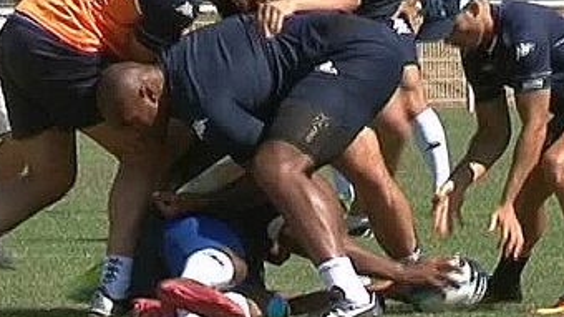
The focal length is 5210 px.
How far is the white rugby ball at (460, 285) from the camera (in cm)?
1946.9
